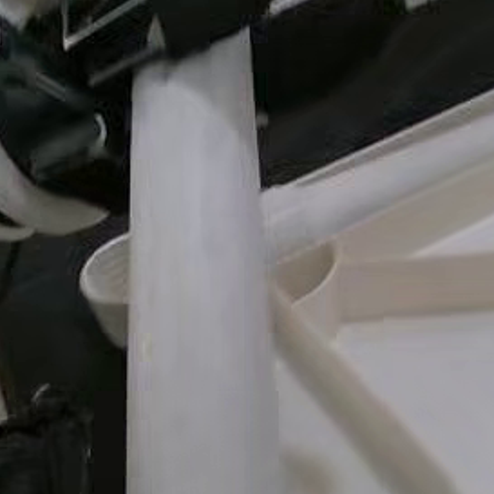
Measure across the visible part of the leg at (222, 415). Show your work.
Physical size: about 3.0 cm
Endpoints: (127, 415), (277, 415)
Size in pixels = 277 - 127 = 150 px
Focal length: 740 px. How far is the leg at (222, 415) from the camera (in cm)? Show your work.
Depth = focal length * physical size / size in pixels = 740 * 3.0 / 150 = 14.8 cm
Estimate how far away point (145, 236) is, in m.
0.168
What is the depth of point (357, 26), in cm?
19.7
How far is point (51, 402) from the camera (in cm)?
9.9
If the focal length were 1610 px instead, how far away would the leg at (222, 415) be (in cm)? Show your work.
Depth = focal length * physical size / size in pixels = 1610 * 3.0 / 150 = 32.2 cm
